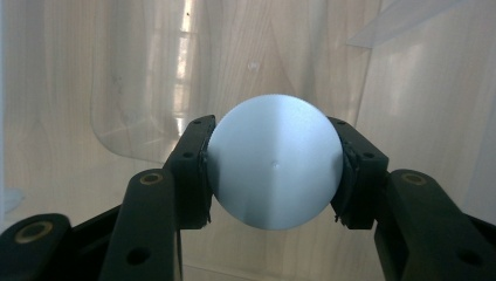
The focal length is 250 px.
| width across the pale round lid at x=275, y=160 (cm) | 4.6 |
